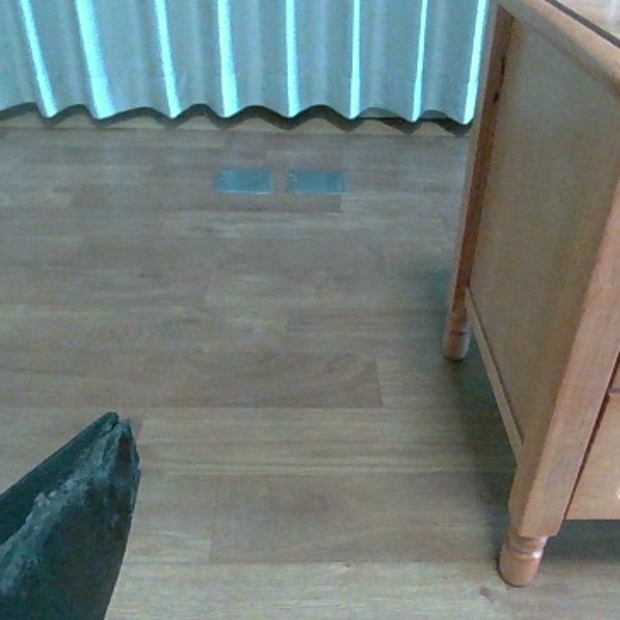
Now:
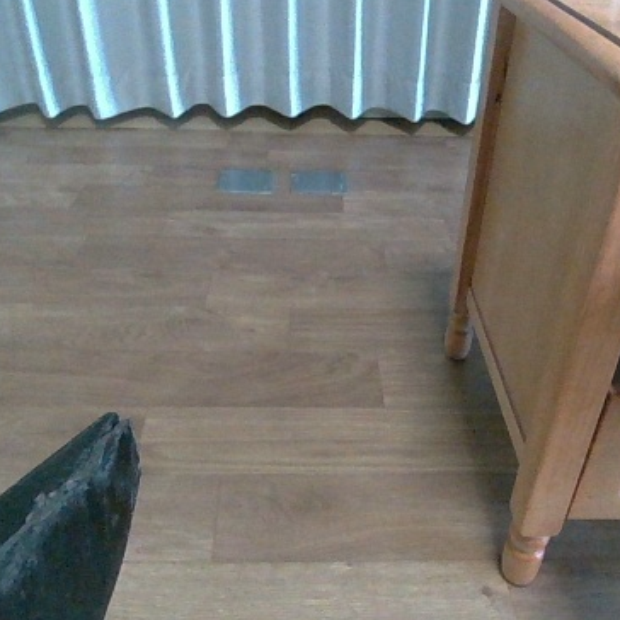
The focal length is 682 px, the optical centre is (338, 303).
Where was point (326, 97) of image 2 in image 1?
[323, 97]
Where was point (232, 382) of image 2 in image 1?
[230, 382]
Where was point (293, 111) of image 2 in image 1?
[291, 111]
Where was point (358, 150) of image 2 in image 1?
[356, 150]
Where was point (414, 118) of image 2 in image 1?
[412, 118]
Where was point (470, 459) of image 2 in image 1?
[469, 459]
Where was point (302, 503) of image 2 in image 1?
[300, 503]
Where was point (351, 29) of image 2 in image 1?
[349, 29]
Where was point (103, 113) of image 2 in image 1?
[100, 112]
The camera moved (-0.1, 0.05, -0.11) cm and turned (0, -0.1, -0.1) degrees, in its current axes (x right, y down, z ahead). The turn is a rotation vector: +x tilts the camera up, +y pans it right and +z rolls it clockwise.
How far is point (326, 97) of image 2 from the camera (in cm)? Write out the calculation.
Same point in image 1: (323, 97)
Lens distortion: small
With the camera's turn undone = (323, 97) rotated by (0, 0.1, 0.1) degrees = (325, 97)
Parallax in x = 325 − 326 = -1 px, too small to triangulate
Depth by eye ≈ 187.7 cm
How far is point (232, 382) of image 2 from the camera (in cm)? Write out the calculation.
Same point in image 1: (230, 382)
Lens distortion: small
With the camera's turn undone = (230, 382) rotated by (0, 0.1, 0.1) degrees = (231, 382)
Parallax in x = 231 − 232 = -1 px, too small to triangulate
Depth by eye ≈ 93.0 cm
